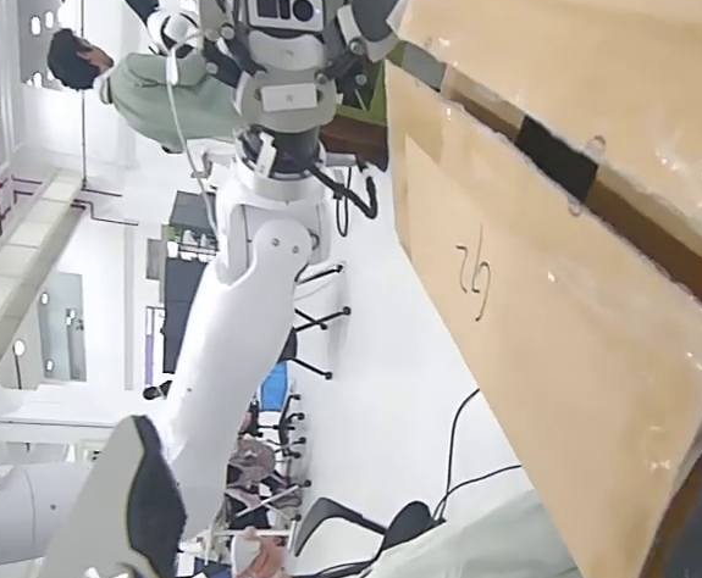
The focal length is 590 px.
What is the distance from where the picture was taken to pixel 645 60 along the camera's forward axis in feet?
0.467

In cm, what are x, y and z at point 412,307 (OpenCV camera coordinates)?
(25.0, 8.7, 266.8)

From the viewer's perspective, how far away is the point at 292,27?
493 millimetres

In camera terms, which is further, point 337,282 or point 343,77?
point 337,282

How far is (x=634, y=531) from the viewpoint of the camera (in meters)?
0.135

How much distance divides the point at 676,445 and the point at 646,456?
0.042ft

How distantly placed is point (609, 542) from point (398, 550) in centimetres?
79.7

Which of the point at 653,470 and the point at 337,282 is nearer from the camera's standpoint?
the point at 653,470

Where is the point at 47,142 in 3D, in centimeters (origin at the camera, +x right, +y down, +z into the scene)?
(-307.3, -144.7, 659.2)

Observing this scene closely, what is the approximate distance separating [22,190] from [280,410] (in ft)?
12.614

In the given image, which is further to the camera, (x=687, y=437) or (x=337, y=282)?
(x=337, y=282)

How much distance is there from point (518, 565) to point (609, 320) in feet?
2.540

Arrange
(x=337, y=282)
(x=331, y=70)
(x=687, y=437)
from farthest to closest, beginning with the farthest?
(x=337, y=282) → (x=331, y=70) → (x=687, y=437)

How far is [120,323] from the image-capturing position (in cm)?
613.4

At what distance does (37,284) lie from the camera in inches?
241.52

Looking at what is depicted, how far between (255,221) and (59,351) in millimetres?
6238

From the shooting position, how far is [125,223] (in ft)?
20.373

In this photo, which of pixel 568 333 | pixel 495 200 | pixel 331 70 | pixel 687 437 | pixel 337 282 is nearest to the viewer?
pixel 687 437

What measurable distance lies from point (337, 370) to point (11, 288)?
3847 millimetres

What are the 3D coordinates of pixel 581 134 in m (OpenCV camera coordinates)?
(0.060, -0.042, 0.155)

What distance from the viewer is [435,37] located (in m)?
0.276

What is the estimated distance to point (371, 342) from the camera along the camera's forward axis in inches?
125.27

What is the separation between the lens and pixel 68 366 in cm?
605.7
